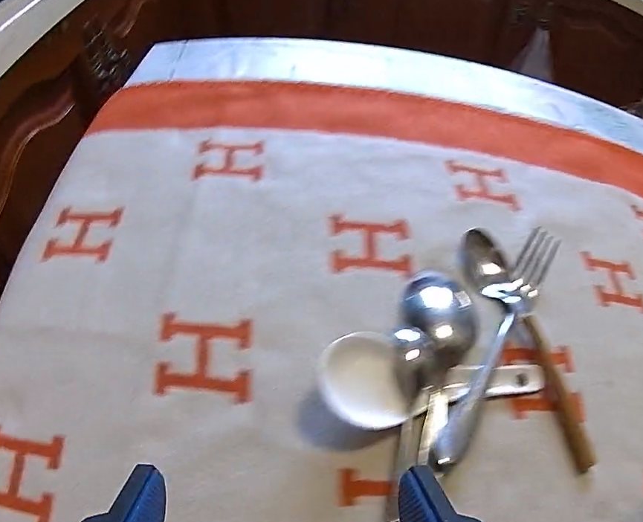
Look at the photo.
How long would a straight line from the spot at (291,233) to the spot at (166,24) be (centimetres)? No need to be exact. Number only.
72
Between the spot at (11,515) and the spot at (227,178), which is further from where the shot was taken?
spot at (227,178)
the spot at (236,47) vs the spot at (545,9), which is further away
spot at (545,9)
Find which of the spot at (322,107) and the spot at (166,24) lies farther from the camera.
spot at (166,24)
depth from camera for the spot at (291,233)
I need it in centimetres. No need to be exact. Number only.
26
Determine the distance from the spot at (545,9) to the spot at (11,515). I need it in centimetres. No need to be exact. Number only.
113
